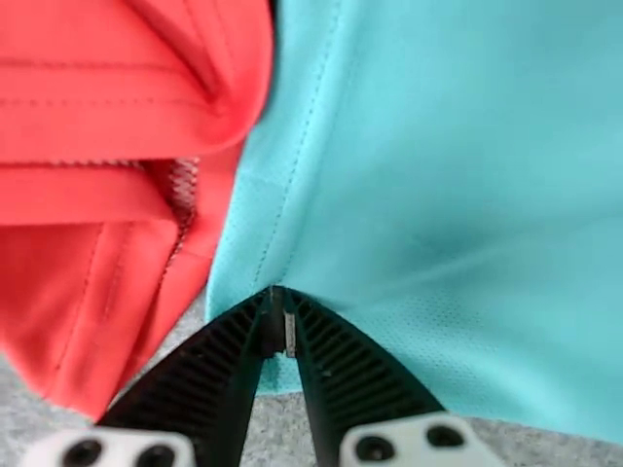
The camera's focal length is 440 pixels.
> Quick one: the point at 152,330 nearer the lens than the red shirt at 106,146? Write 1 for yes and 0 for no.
0
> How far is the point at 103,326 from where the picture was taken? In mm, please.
Looks like 109 mm.
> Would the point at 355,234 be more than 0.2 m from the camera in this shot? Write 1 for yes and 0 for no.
0
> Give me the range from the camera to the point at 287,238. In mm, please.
Close to 114 mm.
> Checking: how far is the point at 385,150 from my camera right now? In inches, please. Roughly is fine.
It's 4 in away.
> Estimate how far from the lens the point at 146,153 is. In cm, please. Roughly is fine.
That's 9 cm.
